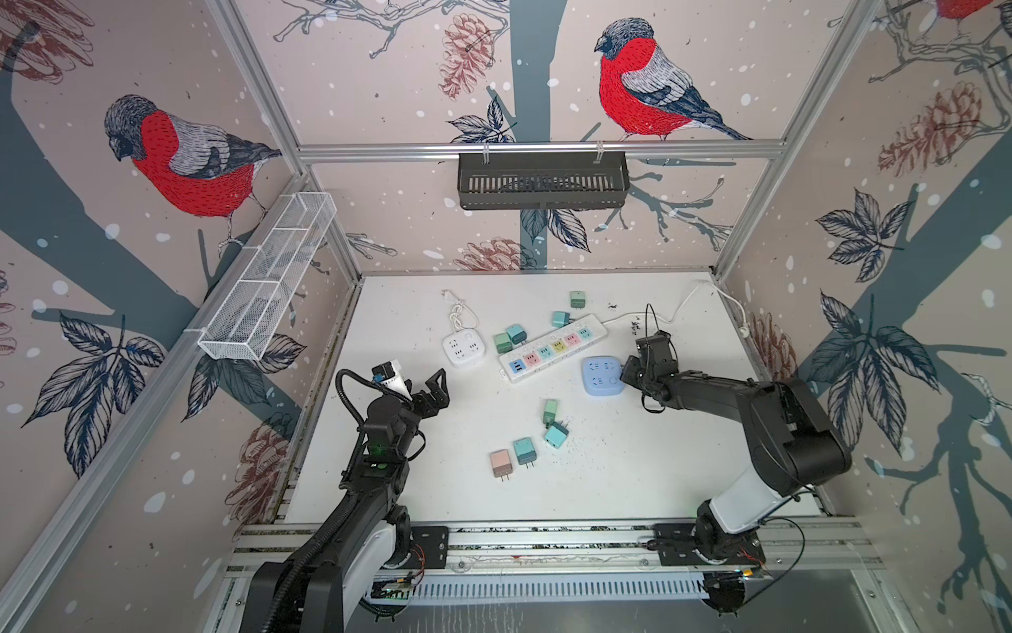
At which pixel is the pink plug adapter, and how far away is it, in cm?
(502, 465), 83.3 cm
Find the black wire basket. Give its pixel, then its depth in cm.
(499, 183), 107.9 cm
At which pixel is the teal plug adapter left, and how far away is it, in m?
(517, 335), 1.051 m
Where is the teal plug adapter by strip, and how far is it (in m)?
(559, 319), 1.090 m
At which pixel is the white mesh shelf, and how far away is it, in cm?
(231, 334), 70.1 cm
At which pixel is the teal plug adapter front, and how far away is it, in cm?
(526, 454), 84.6 cm
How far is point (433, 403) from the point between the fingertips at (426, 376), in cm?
9.8
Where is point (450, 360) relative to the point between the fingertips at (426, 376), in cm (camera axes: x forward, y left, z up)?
14.5, -2.9, 1.6
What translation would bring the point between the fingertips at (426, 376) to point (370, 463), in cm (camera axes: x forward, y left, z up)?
-20.1, 4.9, -11.2
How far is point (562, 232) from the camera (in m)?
1.180
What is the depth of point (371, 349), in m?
1.047
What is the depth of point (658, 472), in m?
0.838
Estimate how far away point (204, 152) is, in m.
0.706
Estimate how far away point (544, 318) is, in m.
1.113
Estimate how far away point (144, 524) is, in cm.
57.5
